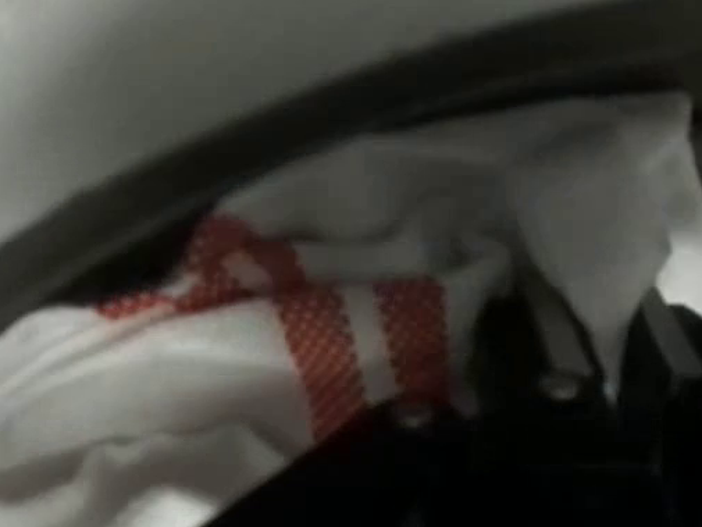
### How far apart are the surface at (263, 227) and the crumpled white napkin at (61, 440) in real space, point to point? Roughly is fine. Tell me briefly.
approx 5 centimetres

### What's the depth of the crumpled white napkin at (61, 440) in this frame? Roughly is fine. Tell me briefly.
I'd estimate 16 centimetres.

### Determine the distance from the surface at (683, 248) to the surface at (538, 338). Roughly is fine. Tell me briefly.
approx 3 centimetres

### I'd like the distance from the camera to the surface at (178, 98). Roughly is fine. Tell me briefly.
Roughly 15 centimetres from the viewpoint.

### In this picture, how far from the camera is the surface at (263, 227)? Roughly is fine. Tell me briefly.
It's roughly 16 centimetres from the lens.

